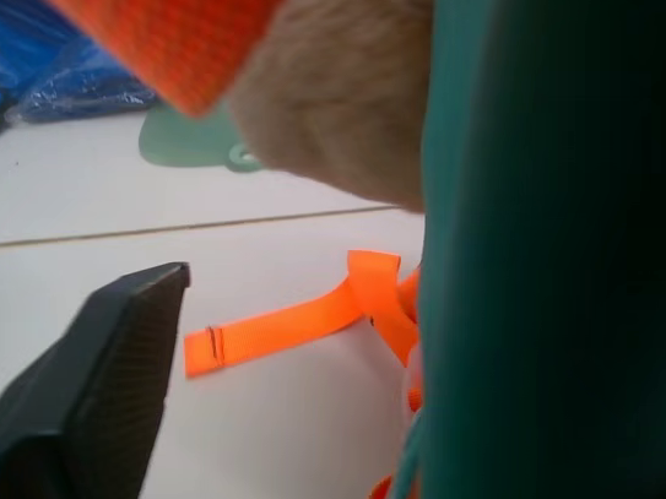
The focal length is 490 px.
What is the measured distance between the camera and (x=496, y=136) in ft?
0.163

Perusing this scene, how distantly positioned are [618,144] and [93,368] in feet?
0.215

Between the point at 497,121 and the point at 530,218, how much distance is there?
0.037ft

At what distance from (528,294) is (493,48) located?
0.026 meters

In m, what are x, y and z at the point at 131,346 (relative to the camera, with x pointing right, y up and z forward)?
(-0.029, -0.014, 0.068)

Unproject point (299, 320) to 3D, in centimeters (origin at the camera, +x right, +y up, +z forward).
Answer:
(-1.4, -3.0, 20.2)

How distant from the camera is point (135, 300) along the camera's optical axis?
73 mm

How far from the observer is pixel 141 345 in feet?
0.233

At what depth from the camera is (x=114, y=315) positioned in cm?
6.9

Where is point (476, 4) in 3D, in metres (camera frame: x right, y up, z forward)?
(0.015, 0.025, 0.050)

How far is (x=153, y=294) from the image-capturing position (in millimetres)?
80

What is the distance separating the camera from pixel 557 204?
52mm

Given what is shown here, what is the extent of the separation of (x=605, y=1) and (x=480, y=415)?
4.5 centimetres

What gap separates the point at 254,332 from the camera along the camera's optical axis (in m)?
0.200

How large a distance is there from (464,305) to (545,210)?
14 mm

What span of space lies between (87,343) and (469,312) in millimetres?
50

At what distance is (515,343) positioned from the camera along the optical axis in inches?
2.17

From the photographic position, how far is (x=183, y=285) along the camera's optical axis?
3.83 inches
